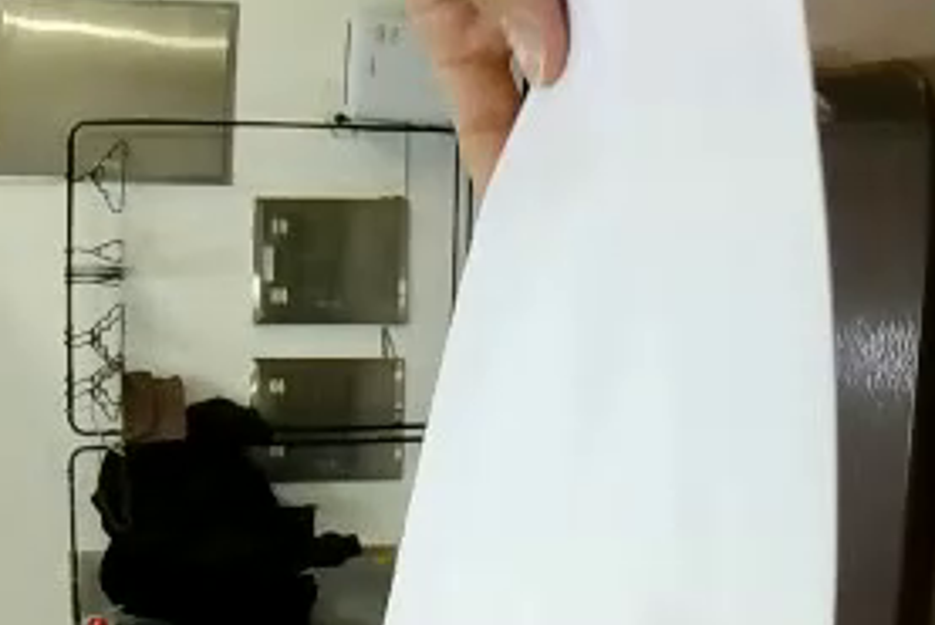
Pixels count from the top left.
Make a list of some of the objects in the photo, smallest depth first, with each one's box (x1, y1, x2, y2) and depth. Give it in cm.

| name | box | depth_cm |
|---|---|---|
| metal wall panel | [253, 196, 408, 324] | 416.1 |
| metal wall panel | [250, 358, 405, 483] | 425.4 |

